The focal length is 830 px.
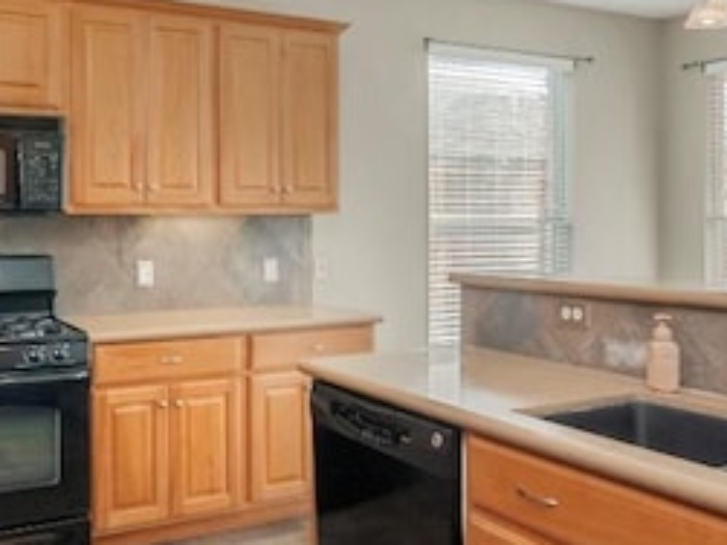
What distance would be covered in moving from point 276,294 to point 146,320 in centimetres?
87

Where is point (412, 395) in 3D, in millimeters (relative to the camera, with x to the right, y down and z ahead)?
(108, 308, 2136)

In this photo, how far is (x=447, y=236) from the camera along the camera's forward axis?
16.3ft

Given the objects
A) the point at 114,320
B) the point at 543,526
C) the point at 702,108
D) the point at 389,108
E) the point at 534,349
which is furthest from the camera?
the point at 702,108

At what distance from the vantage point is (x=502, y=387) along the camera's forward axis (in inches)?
89.6

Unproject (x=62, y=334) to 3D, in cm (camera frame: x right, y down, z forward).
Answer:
(-120, 25, 313)

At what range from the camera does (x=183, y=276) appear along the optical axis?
4.02m

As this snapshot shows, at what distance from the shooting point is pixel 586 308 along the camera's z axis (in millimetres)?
2574

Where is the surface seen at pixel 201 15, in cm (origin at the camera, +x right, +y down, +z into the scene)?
(-75, -117, 366)

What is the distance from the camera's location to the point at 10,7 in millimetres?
3182

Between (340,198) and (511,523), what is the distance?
2.80 meters

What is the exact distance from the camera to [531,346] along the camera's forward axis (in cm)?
274

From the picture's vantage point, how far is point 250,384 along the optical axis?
3.59 meters

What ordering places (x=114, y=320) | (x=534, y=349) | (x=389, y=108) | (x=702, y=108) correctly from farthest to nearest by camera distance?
(x=702, y=108)
(x=389, y=108)
(x=114, y=320)
(x=534, y=349)

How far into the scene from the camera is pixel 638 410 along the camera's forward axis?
7.28 feet

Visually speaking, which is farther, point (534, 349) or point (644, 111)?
point (644, 111)

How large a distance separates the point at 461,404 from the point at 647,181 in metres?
4.28

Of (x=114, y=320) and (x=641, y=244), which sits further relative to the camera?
(x=641, y=244)

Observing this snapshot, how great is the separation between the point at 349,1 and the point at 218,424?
242cm

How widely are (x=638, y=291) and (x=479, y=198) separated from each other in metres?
2.79

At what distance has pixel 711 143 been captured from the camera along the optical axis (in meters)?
5.69

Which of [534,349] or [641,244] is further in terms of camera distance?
[641,244]

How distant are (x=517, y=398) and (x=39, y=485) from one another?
1935 mm
